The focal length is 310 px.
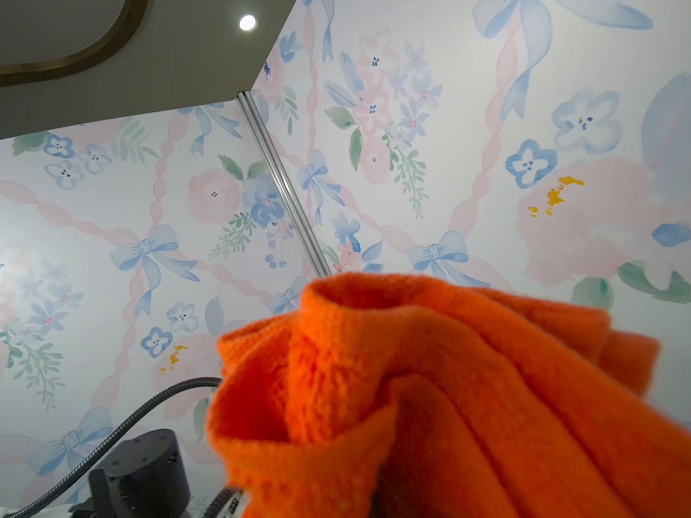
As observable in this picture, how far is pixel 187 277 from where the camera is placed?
748 mm

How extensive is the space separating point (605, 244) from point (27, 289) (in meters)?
0.991

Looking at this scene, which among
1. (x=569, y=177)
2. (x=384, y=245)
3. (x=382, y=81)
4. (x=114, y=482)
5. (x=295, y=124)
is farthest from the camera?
(x=295, y=124)

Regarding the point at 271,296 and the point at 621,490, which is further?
the point at 271,296

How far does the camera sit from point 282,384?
7.0 cm

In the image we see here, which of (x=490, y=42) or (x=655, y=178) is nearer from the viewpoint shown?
(x=655, y=178)

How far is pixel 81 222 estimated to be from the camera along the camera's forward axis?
0.644 m

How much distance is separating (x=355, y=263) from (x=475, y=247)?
0.349 meters

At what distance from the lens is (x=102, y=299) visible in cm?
64.7

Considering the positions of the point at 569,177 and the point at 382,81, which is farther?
the point at 382,81

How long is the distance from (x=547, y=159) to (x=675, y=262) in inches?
7.04

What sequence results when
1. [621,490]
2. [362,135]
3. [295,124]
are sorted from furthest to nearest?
[295,124]
[362,135]
[621,490]

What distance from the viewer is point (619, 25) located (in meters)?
0.348

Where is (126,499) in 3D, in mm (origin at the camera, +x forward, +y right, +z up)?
(234, -175, -179)

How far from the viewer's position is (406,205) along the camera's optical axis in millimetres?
645

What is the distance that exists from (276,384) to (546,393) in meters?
0.062

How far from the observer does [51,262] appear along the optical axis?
608 mm

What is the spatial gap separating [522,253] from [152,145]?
0.831 meters

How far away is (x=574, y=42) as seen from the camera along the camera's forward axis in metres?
0.377

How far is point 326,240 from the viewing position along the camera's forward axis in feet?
2.969

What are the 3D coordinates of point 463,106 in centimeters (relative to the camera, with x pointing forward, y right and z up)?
(49.0, 17.8, 21.7)

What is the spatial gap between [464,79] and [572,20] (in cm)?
13.3

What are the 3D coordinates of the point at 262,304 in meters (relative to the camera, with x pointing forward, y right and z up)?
(0.848, -0.235, -0.120)
